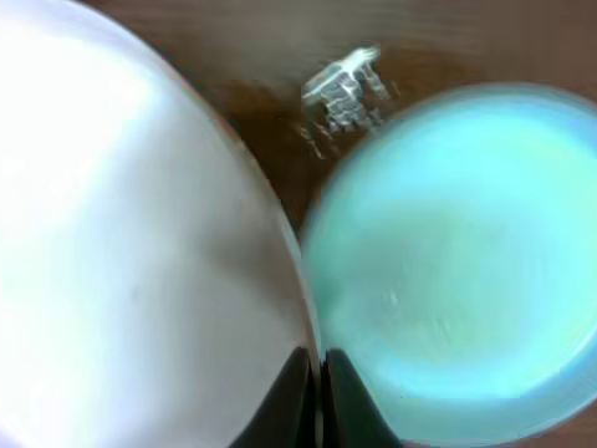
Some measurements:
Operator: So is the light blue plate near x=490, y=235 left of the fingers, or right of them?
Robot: right
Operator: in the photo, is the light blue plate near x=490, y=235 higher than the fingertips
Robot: Yes.
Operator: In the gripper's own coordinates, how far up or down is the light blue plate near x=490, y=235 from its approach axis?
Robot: It's 0.022 m down in the gripper's frame.
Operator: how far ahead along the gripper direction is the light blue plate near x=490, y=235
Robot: That'd be 0.116 m.
